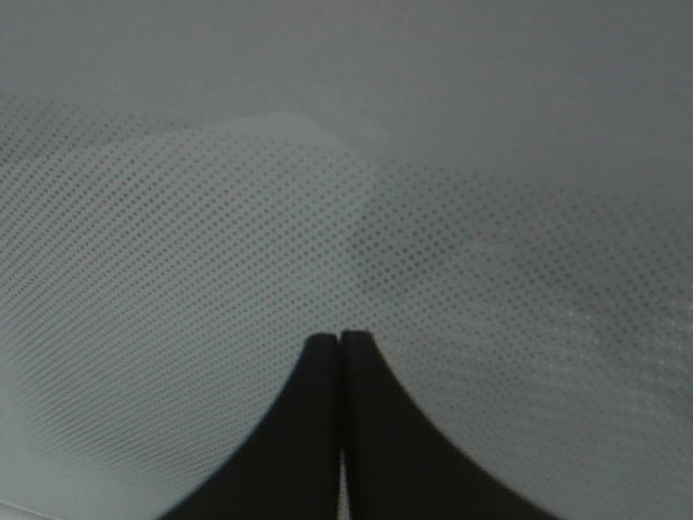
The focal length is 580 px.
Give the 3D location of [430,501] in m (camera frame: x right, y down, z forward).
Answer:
(0.009, 0.026, 0.065)

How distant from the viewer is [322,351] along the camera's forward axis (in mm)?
108

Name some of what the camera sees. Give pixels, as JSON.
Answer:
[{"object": "dotted door panel", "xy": [204, 272]}]

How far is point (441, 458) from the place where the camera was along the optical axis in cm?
7.5

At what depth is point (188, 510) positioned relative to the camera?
66mm

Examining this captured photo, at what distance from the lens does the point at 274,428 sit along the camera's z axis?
0.275 feet

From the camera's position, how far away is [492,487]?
0.225 feet

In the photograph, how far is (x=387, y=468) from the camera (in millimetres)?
73

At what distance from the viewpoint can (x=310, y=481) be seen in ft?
0.23

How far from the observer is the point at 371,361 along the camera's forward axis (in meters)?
0.10

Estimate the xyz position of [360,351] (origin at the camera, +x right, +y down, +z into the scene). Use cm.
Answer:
(0.3, 1.7, 10.8)

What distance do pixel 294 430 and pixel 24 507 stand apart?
9.95 inches
